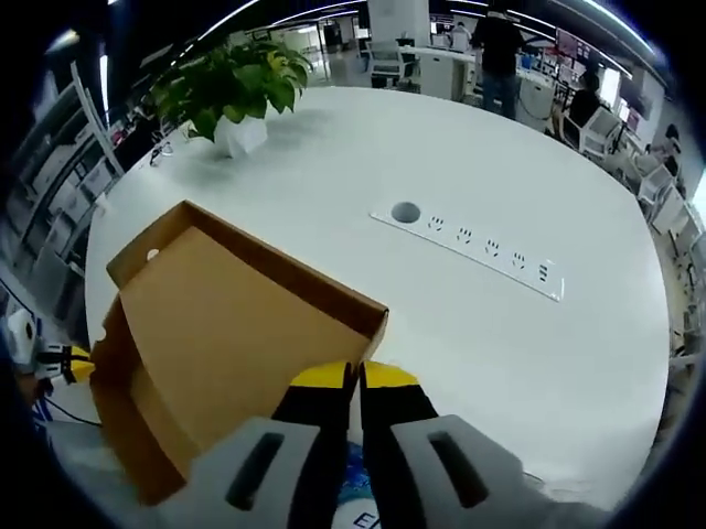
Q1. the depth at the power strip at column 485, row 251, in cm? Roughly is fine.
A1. I'd estimate 26 centimetres.

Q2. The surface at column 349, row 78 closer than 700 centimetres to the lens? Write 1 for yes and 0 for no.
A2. 1

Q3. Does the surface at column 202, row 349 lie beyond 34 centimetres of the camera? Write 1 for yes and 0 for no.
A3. 0

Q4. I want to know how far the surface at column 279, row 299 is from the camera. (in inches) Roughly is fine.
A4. 7 inches.

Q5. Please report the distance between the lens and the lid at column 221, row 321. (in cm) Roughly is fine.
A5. 17 centimetres.

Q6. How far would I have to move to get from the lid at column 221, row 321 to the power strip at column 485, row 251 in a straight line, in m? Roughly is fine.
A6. I'd say 0.30 metres.

